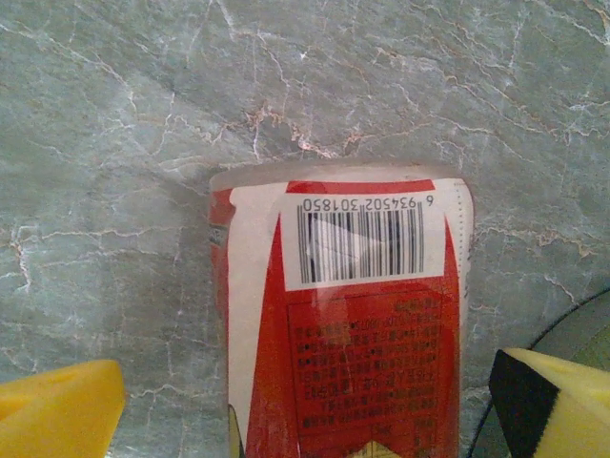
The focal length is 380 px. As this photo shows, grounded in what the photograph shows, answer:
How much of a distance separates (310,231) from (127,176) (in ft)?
0.27

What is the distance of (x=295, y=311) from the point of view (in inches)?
2.94

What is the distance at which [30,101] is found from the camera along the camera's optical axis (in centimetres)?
11.8

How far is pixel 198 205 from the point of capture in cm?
13.2

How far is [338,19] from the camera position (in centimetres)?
13.6

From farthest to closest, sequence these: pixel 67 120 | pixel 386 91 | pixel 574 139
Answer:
pixel 574 139 > pixel 386 91 > pixel 67 120

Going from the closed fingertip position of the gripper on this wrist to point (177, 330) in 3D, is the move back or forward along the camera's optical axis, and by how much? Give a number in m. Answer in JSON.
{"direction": "forward", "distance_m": 0.041}

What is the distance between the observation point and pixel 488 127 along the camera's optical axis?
0.504 ft

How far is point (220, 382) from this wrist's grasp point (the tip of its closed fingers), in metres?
0.06

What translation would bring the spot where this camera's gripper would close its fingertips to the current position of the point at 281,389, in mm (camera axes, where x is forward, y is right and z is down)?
(-16, -5, -1)

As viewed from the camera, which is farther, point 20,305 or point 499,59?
point 499,59

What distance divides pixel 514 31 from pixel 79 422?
0.641 feet

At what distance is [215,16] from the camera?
127 millimetres

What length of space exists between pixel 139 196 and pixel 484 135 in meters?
0.14

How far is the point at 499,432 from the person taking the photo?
0.518ft

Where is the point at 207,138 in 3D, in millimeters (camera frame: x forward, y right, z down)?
(130, -32, -32)

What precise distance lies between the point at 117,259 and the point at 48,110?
0.05m

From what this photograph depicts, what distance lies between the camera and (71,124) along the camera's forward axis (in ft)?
0.40

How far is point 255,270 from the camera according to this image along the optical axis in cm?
7.4

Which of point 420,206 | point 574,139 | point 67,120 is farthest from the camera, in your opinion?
point 574,139

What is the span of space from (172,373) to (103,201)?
6.5cm

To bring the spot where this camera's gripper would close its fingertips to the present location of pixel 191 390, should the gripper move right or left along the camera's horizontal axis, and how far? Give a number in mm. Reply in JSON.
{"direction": "left", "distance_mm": 41}

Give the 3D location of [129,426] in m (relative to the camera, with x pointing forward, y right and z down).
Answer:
(0.134, -0.062, 0.070)

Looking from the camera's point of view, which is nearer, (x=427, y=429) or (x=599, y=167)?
(x=427, y=429)

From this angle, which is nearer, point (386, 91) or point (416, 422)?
point (416, 422)

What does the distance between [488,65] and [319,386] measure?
5.65 inches

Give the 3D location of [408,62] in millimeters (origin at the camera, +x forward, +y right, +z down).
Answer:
(144, 42, -64)
